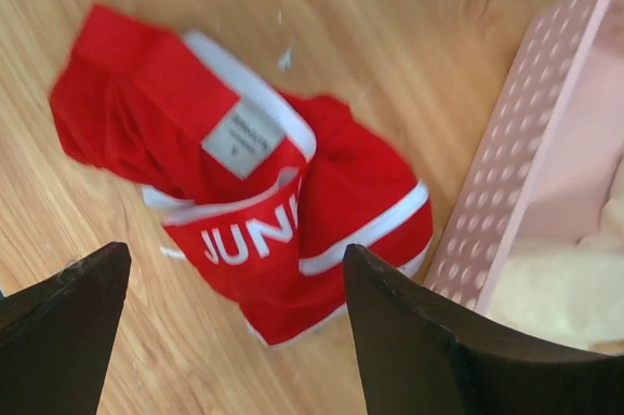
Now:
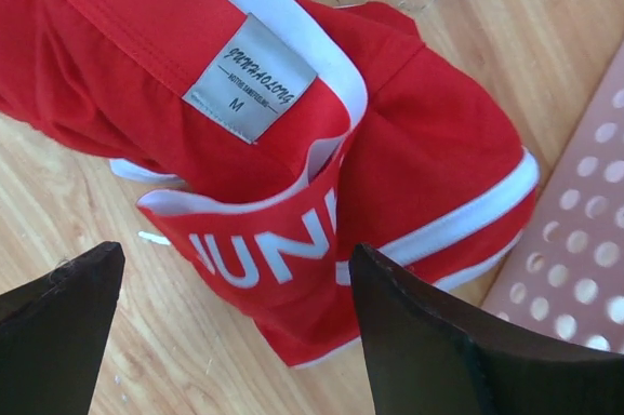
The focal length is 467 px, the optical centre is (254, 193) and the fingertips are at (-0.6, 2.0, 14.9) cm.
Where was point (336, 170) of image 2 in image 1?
[297, 187]
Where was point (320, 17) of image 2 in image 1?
[288, 100]
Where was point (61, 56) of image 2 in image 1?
[125, 117]
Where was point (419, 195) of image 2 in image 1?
[351, 210]
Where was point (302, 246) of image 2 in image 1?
[275, 231]
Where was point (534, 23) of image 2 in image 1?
[431, 109]
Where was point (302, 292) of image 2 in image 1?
[276, 264]
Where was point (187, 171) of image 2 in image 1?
[200, 194]
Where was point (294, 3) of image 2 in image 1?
[272, 90]
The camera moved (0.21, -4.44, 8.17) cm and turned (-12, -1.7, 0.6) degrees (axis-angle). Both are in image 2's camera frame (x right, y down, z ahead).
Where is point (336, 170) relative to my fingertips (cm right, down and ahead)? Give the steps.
Match in image 1: (297, 187)
Lens distortion: small
Without the rotation = (297, 187) rotated by (12, 1.7, -0.6) degrees = (312, 87)
Shift in y = 87 − 170 = -83 px
Pixels from centre = 87 − 193 = -106 px
Depth = (focal length × move down − pixels from centre × move ahead) ÷ shift = (467 × (-4.44) − (-106) × 8.17) ÷ (-83) = (-2073.48 − (-866.02)) ÷ (-83) = -1207.46 ÷ (-83) = 14.5 cm
Right of the camera = (x − centre x) × depth ÷ focal length = (336 − 254) × 14.5 ÷ 467 = 2.5 cm
Down from the camera = (y − centre y) × depth ÷ focal length = (170 − 193) × 14.5 ÷ 467 = -0.7 cm
Offset = (right, down, depth) − fingertips = (2.5, -0.7, 14.5) − (-0.6, 2.0, 14.9) = (3.1, -2.7, -0.4) cm
Between the fingers? no
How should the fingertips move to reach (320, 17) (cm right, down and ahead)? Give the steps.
Match in image 1: (288, 100)
Lens distortion: small
Without the rotation = (288, 100) rotated by (12, 1.7, -0.6) degrees = (303, -9)
Shift in y = -9 − 17 = -26 px
Pixels from centre = -9 − 193 = -202 px
Depth = (focal length × move down − pixels from centre × move ahead) ÷ shift = (467 × (-4.44) − (-202) × 8.17) ÷ (-26) = (-2073.48 − (-1650.34)) ÷ (-26) = -423.14 ÷ (-26) = 16.3 cm
Right of the camera = (x − centre x) × depth ÷ focal length = (320 − 254) × 16.3 ÷ 467 = 2.3 cm
Down from the camera = (y − centre y) × depth ÷ focal length = (17 − 193) × 16.3 ÷ 467 = -6.1 cm
Offset = (right, down, depth) − fingertips = (2.3, -6.1, 16.3) − (-0.6, 2.0, 14.9) = (2.9, -8.1, 1.4) cm
Between the fingers? no
